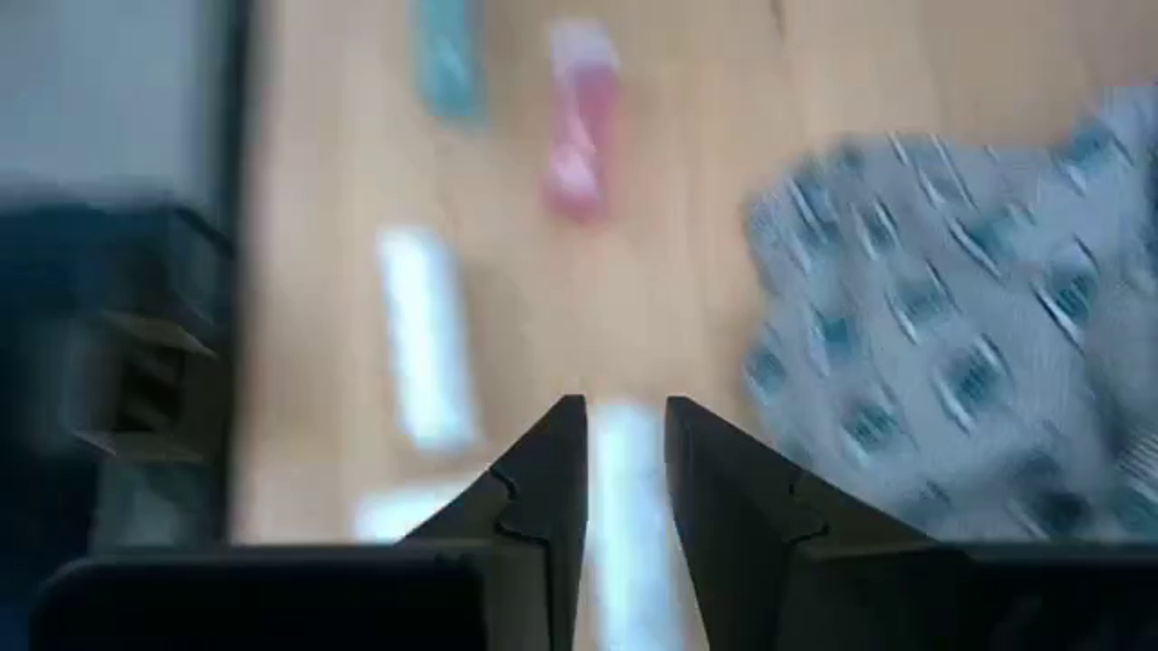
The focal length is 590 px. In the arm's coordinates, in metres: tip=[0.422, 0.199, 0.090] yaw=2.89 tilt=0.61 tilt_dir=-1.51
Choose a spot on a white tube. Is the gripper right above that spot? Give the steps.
White tube: at (619, 476)
Going straight down, the gripper lands at: (667, 436)
Gap right in the image ≈ -0.016 m
Gap up in the image ≈ -0.013 m
Image right, in the arm's axes = (cos(yaw), sin(yaw)) = (cos(2.89), sin(2.89)) = (-0.969, 0.249)
Image up, in the arm's axes = (-sin(yaw), cos(yaw)) = (-0.249, -0.969)
Move = gap right × image right + gap up × image up = -0.016 × (-0.969, 0.249) + (-0.013) × (-0.249, -0.969) = (0.019, 0.009) m
New position = tip + move = (0.422, 0.199) + (0.019, 0.009) = (0.441, 0.208) m
Distance to move = √(0.019² + 0.009²) = 0.021 m
Lined up (within 0.02 m)? 0.021 ≥ 0.02, so no
